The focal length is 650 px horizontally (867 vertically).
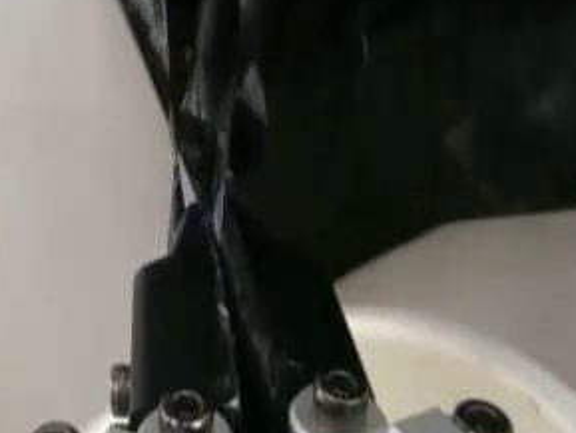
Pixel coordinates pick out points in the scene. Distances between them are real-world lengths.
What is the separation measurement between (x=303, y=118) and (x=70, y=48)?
17.0cm

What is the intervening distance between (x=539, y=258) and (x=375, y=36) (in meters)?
0.16

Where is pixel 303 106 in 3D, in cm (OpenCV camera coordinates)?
(0.7, -4.6, 37.6)

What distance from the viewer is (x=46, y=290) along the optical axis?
1.707 feet

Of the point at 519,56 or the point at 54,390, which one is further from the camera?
the point at 54,390

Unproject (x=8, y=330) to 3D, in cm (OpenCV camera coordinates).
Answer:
(-24.9, 7.7, 54.6)

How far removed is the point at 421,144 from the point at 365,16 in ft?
0.21

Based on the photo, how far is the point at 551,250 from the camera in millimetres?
433

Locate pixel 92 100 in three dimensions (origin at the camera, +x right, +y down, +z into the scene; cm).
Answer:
(-13.7, -6.1, 44.2)

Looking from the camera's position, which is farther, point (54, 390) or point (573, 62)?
point (54, 390)

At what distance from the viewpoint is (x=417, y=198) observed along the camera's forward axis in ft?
1.32

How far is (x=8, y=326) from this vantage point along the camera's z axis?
543mm

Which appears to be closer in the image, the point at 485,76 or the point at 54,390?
the point at 485,76

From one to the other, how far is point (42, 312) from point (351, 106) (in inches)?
12.09

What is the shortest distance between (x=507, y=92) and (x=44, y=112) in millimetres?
299

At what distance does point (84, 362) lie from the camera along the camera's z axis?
1.792 feet

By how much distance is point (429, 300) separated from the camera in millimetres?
463

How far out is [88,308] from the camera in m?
0.52

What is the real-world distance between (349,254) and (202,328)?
1.051ft

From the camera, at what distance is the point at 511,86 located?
36.5cm

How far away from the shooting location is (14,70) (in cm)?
44.1
